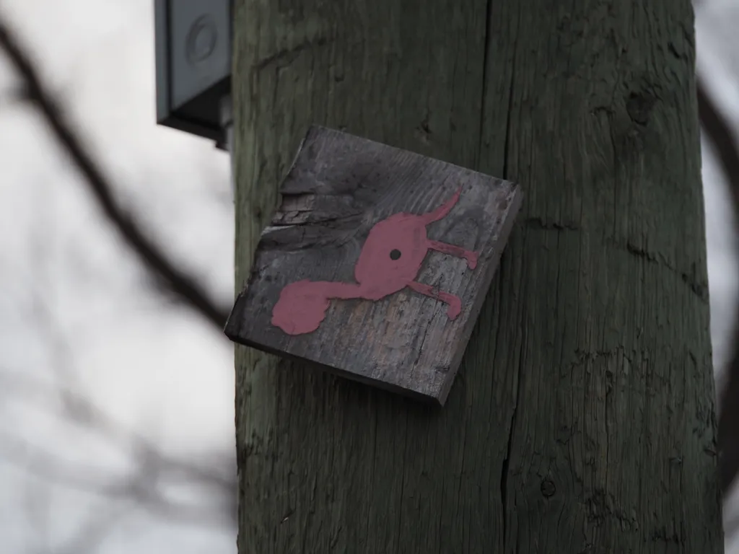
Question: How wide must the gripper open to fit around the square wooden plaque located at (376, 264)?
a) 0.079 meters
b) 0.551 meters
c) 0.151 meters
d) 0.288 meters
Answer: c

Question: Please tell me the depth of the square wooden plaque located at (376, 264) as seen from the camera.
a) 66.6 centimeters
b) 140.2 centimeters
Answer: a

